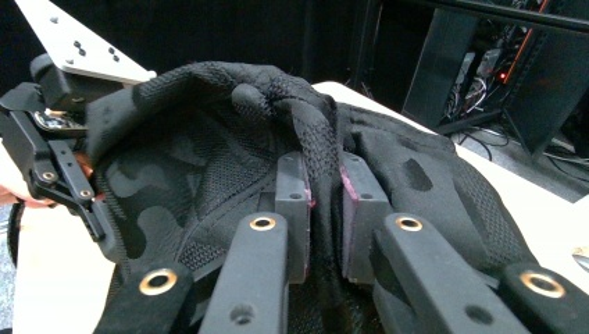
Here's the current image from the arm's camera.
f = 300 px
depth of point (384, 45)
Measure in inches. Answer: Depth: 60.6 inches.
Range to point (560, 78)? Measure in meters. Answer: I'd say 1.310 meters.
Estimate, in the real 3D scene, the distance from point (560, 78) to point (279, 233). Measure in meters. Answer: It comes to 1.755 meters.
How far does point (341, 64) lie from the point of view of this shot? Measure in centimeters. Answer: Approximately 135.4 centimeters.
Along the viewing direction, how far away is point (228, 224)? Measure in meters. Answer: Close to 0.096 meters.
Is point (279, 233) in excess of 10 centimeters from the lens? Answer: nope
